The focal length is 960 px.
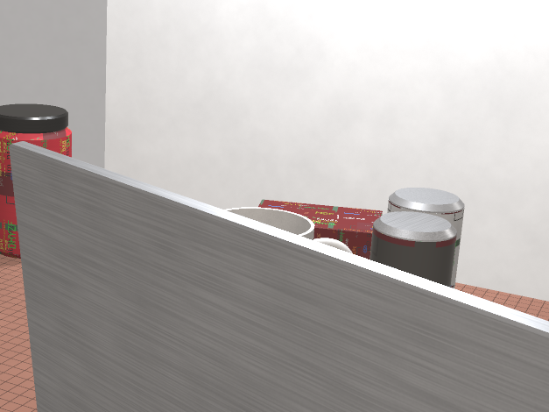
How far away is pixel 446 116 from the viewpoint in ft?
4.006

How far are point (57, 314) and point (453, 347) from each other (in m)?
0.220

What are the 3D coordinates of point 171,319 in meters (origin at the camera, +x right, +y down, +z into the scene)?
(-0.041, 0.045, 0.377)

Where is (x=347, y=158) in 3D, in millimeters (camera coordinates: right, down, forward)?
(97, -64, 1290)

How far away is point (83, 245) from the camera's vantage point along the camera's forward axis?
409 mm

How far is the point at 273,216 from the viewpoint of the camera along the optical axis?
787mm

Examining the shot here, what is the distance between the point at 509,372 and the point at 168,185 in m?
1.172

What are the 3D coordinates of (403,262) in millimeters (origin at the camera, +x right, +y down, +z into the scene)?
(80, 35, 597)

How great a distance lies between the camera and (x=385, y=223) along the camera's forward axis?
0.606m

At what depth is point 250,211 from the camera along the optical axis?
30.94 inches

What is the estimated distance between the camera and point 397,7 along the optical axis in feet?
3.988

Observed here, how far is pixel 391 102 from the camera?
1.247 metres

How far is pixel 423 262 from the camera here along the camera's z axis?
596 mm

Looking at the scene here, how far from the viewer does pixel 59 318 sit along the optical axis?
17.29 inches
